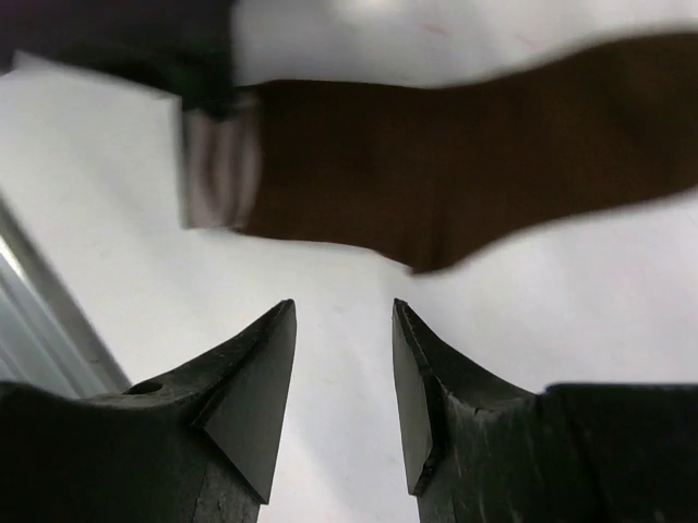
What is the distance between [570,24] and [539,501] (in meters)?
0.23

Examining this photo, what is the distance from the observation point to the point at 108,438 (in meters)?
0.05

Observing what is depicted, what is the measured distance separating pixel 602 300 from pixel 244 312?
0.20 meters

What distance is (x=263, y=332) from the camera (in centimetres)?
11.1

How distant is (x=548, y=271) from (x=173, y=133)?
0.693ft

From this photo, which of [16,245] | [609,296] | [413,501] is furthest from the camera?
[16,245]

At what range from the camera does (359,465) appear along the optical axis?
261 millimetres

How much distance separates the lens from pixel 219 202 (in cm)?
21.3

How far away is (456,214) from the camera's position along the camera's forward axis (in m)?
0.22

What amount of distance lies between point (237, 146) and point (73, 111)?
3.79 inches

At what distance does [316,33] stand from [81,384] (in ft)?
0.81

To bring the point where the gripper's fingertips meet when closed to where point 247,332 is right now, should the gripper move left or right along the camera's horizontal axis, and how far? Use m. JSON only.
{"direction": "left", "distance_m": 0.024}

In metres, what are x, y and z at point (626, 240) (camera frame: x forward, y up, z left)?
(0.219, 0.010, -0.139)

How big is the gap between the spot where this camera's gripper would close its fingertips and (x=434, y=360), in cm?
6.1

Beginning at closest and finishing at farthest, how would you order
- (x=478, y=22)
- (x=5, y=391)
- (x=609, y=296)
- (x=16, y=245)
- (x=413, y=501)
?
(x=5, y=391), (x=413, y=501), (x=478, y=22), (x=609, y=296), (x=16, y=245)

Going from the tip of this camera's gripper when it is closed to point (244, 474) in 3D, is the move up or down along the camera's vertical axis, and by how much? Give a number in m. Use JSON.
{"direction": "down", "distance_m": 0.026}

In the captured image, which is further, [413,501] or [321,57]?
[321,57]

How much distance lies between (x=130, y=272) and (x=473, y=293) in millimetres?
194

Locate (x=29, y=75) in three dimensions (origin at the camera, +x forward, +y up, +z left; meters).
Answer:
(0.225, 0.098, 0.174)

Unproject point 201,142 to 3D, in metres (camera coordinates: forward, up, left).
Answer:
(0.206, 0.057, 0.075)

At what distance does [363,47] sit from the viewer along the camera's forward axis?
20.9 centimetres

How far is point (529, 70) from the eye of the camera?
205 mm

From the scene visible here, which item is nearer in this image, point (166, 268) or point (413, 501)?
point (413, 501)

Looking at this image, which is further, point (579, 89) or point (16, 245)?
point (16, 245)

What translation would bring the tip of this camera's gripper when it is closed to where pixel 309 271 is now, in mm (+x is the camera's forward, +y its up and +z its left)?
(87, 12, 21)

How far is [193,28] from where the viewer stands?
5.83 inches

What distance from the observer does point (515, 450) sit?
0.04 metres
